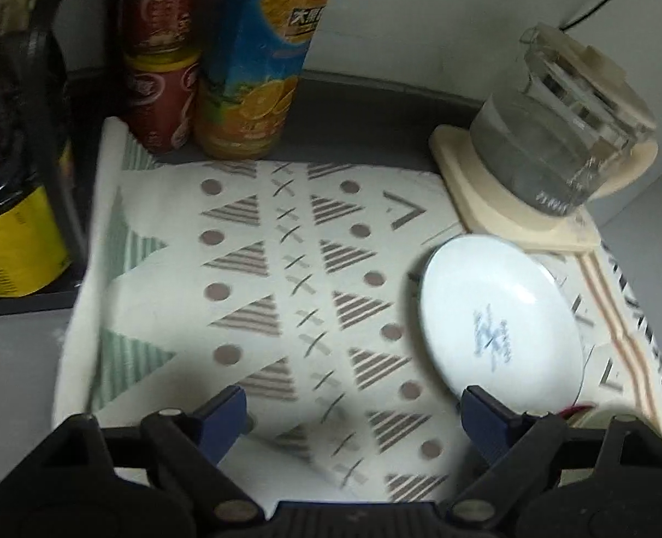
From where the picture was taken, the surface at (x=51, y=273) is about 0.213m away.
The distance between the lens and the patterned cloth at pixel (x=278, y=286) is 0.294m.
In the depth comparison of the surface at (x=184, y=126) and the surface at (x=481, y=166), the closer one is the surface at (x=184, y=126).
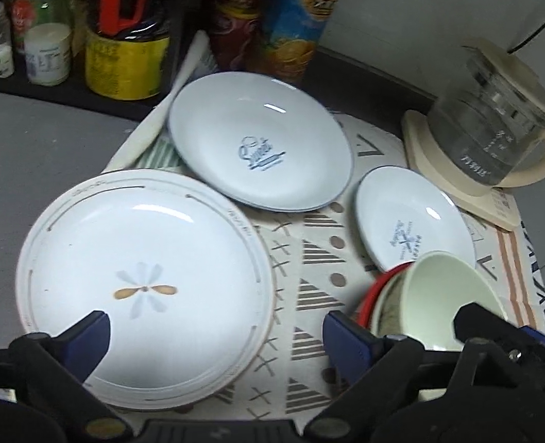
From where the picture was taken, the flower motif at pixel (x=142, y=288) is about 0.295m away.
The distance between the lens and the smaller pale blue plate at pixel (x=413, y=221) is 0.452m.
In the depth comparison of the surface at (x=2, y=56) and the surface at (x=120, y=393), the closer one is the surface at (x=120, y=393).
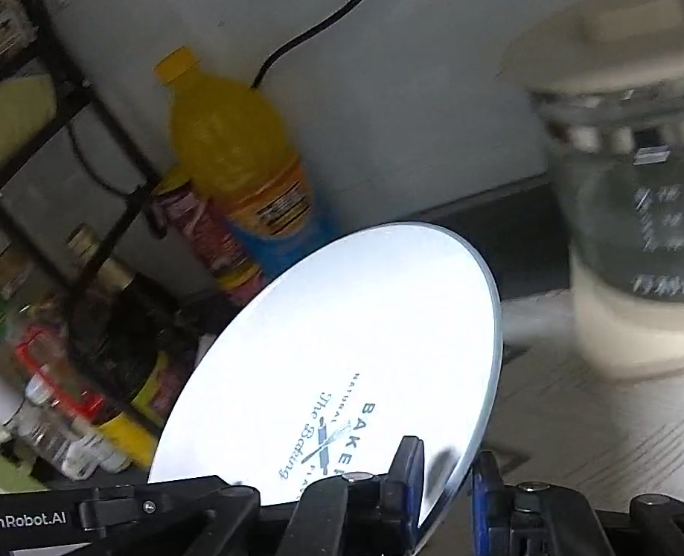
From where the picture was taken, the surface at (x=47, y=382) is about 0.417m away.
The distance between the lens and the surface at (x=219, y=299) is 0.558m.
In the depth comparison of the surface at (x=670, y=92) and the surface at (x=228, y=160), the closer one is the surface at (x=670, y=92).
